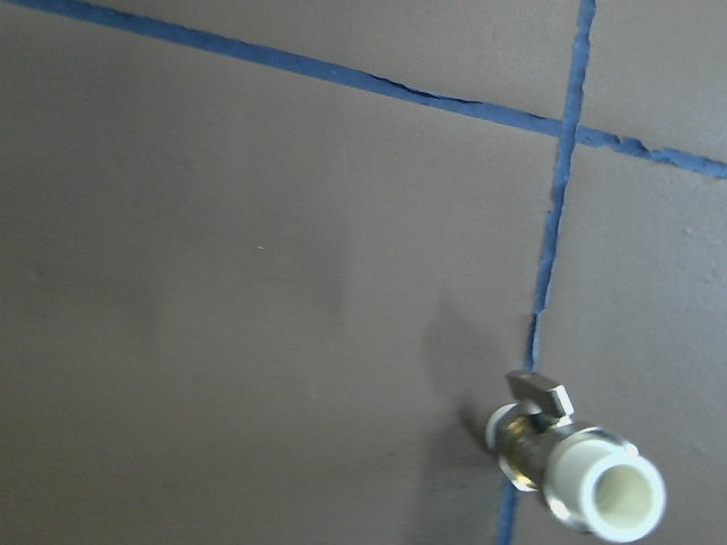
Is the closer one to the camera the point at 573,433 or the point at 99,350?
the point at 573,433

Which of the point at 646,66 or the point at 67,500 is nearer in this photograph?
the point at 67,500

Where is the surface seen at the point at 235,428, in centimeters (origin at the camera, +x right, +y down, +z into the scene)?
(-6.6, 7.9, 27.1)

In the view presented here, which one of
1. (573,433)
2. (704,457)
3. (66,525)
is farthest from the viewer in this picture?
(704,457)

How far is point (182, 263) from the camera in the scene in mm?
272

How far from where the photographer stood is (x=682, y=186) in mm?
308

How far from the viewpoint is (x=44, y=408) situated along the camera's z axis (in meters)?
0.261

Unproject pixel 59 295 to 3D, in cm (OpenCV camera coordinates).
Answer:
(-15.2, 1.0, 26.4)

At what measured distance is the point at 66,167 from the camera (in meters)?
0.268

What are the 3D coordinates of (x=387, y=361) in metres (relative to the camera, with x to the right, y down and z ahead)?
(0.013, 0.046, 0.282)

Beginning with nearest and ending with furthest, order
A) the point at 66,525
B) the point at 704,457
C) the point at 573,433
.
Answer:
the point at 573,433, the point at 66,525, the point at 704,457

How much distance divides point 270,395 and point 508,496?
139mm

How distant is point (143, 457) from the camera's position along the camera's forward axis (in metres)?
0.265

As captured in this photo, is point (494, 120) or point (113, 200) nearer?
point (113, 200)

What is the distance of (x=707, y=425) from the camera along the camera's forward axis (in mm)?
302

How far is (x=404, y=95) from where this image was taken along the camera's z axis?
11.44 inches

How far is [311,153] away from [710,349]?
0.254 meters

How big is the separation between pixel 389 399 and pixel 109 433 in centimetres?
14.2

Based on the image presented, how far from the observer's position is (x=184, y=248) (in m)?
0.273

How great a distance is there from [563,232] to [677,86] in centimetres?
11.4

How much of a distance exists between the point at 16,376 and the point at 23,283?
0.046 meters

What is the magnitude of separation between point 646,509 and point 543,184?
0.565ft

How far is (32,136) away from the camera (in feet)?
0.875
